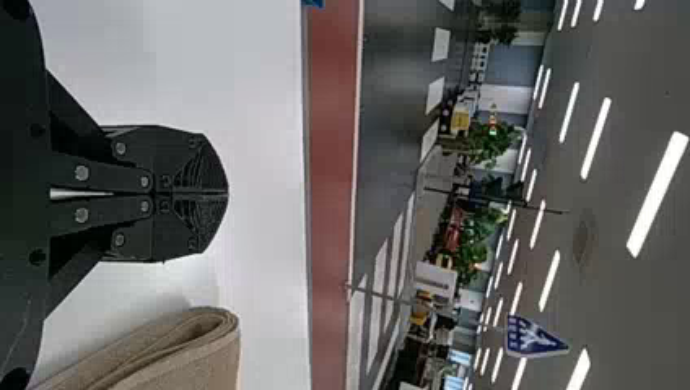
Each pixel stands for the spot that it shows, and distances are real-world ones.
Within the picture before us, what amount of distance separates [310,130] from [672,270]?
10.437ft

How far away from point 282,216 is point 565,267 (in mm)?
6313

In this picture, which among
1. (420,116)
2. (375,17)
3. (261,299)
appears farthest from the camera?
(420,116)

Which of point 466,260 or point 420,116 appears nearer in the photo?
point 420,116

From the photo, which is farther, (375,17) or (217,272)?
(375,17)

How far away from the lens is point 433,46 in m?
6.069

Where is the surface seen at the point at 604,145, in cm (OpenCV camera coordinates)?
(371.8, -69.1, 500.2)

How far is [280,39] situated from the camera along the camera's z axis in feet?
1.354

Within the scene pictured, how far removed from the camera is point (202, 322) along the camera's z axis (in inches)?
13.61

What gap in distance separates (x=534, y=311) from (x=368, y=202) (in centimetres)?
487.6

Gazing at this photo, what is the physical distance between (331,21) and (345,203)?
5.403 ft

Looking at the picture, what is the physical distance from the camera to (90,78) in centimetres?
23.4

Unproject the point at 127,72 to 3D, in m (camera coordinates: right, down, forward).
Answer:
(-0.160, -0.090, 0.257)

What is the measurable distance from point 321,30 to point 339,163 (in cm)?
116.5

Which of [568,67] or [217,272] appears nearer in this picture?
[217,272]

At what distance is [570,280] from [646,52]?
10.456 feet

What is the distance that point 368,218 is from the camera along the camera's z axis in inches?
162.92

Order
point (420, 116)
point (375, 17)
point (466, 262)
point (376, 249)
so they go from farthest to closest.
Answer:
point (466, 262), point (420, 116), point (376, 249), point (375, 17)

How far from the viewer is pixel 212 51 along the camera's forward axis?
32.5cm

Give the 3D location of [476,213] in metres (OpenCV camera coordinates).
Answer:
(4.553, 0.702, 12.252)

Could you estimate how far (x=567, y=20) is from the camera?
9.599 m

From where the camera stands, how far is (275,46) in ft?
1.335

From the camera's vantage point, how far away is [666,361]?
2.763 metres
